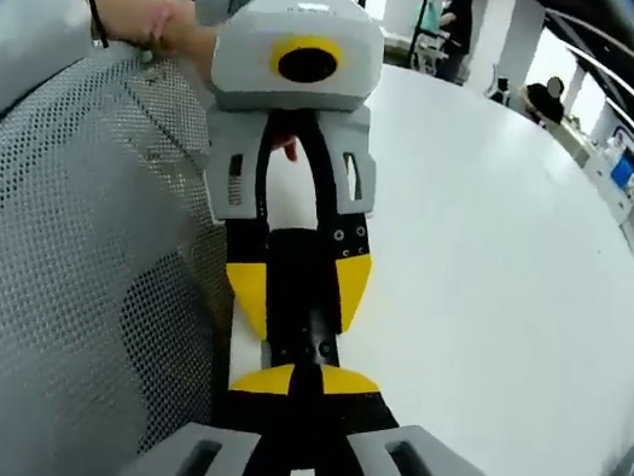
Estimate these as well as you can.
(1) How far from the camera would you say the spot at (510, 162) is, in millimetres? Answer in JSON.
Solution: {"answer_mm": 355}
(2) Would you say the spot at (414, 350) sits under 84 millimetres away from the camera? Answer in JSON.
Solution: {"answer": false}
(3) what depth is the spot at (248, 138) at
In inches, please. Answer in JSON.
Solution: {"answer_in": 4.9}
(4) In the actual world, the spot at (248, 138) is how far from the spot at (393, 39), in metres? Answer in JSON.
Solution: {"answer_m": 2.084}
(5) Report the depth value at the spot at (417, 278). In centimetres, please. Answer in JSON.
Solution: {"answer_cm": 18.7}
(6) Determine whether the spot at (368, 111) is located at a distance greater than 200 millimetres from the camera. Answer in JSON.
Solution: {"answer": false}
